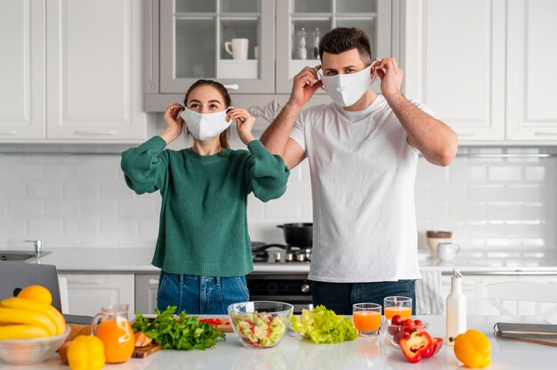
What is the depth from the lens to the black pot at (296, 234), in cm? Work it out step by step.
Edges: (276, 226), (312, 226)
Physical size parallel to the image plane ≈ 18.1 cm
Size in the image = 312 - 276 = 36 px
Focal length ≈ 720 px
Distance from the camera = focal length * physical size / size in the image = 720 * 18.1 / 36 = 362.0 cm
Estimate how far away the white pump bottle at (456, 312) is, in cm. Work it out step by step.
Edges: (453, 269), (453, 343)
Physical size parallel to the image plane ≈ 17.9 cm
Size in the image = 343 - 269 = 74 px
Distance from the camera = focal length * physical size / size in the image = 720 * 17.9 / 74 = 174.2 cm
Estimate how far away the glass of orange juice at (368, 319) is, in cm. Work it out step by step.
Edges: (366, 302), (366, 336)
Physical size parallel to the image plane ≈ 8.4 cm
Size in the image = 336 - 302 = 34 px
Distance from the camera = focal length * physical size / size in the image = 720 * 8.4 / 34 = 177.9 cm
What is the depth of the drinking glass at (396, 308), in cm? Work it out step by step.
Edges: (383, 309), (412, 309)
Physical size parallel to the image plane ≈ 7.4 cm
Size in the image = 412 - 383 = 29 px
Distance from the camera = focal length * physical size / size in the image = 720 * 7.4 / 29 = 183.7 cm
